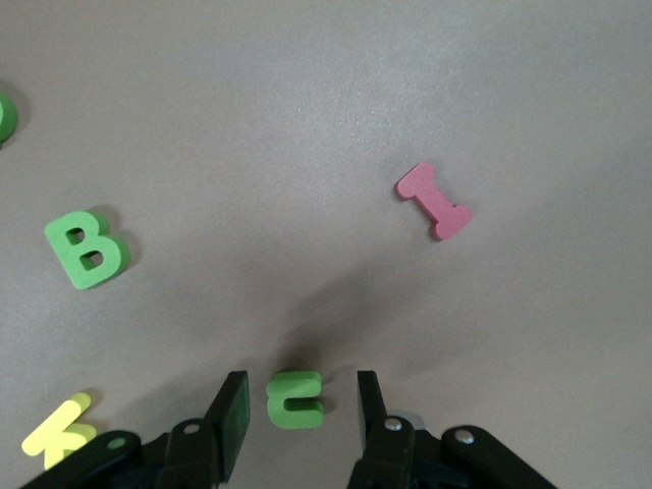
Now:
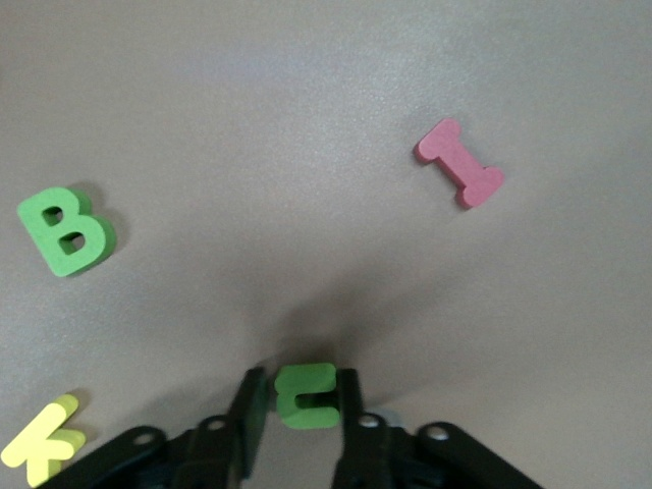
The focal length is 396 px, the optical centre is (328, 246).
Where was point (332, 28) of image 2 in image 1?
[326, 79]
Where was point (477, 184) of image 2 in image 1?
[448, 220]
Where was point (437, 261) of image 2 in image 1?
[412, 284]
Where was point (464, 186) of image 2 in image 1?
[436, 221]
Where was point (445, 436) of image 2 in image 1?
on the gripper
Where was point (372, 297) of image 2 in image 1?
[354, 315]
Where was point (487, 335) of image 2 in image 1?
[455, 350]
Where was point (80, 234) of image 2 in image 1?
[99, 252]
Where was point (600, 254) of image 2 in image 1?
[555, 282]
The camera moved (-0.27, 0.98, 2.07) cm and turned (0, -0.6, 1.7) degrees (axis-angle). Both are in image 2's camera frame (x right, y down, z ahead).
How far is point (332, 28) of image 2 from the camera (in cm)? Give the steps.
In image 1: (326, 79)
Lens distortion: small
Without the rotation = (326, 79) rotated by (0, 0.6, -1.7) degrees = (325, 79)
Shift in y = 79 − 28 = 51 px
Pixels from centre = 79 − 246 = -167 px
Depth = (focal length × move down − pixels from centre × move ahead) / shift = (396 × 0.98 − (-167) × 2.07) / 51 = (388.08 − (-345.69)) / 51 = 733.77 / 51 = 14.4 cm
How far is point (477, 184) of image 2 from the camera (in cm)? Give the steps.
In image 1: (448, 220)
Lens distortion: small
Without the rotation = (448, 220) rotated by (0, 0.6, -1.7) degrees = (452, 216)
Shift in y = 216 − 184 = 32 px
Pixels from centre = 216 − 246 = -30 px
Depth = (focal length × move down − pixels from centre × move ahead) / shift = (396 × 0.98 − (-30) × 2.07) / 32 = (388.08 − (-62.1)) / 32 = 450.18 / 32 = 14.1 cm
